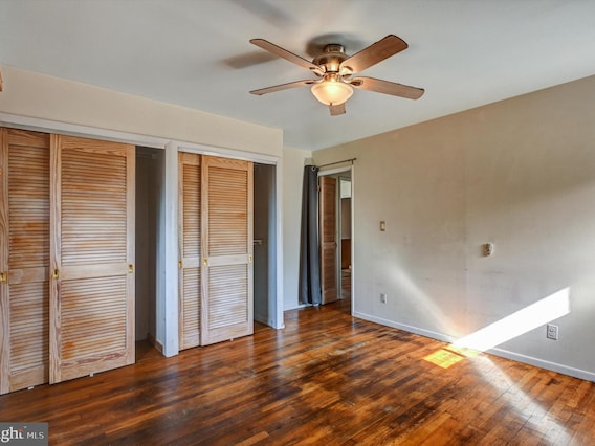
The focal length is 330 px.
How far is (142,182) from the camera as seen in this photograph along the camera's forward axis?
12.4 feet

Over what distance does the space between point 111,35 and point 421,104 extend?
258 centimetres

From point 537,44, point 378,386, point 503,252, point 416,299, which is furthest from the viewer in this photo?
point 416,299

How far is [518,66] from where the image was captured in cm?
238

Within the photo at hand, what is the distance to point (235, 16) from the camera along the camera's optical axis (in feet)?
6.13

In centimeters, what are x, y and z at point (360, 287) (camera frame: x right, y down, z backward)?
(87, 88, -445)

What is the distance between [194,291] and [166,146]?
1.48 meters

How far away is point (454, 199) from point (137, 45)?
311 centimetres

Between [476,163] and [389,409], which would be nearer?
[389,409]

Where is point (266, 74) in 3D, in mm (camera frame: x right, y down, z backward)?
(-235, -1147, -2556)

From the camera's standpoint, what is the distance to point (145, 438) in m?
1.99

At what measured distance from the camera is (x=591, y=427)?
6.49 feet

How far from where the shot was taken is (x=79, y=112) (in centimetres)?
276

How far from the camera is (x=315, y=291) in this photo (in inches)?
198

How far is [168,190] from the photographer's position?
3.23 meters

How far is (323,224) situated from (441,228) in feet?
6.63

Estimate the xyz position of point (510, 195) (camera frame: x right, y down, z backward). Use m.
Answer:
(2.00, -0.26, -2.99)

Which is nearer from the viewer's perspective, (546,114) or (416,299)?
(546,114)

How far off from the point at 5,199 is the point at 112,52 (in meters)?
1.34

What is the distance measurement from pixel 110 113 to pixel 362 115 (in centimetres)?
239

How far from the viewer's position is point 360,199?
14.6ft

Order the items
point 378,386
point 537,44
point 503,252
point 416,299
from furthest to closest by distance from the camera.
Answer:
point 416,299
point 503,252
point 378,386
point 537,44

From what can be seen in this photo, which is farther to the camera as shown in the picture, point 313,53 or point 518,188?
point 518,188
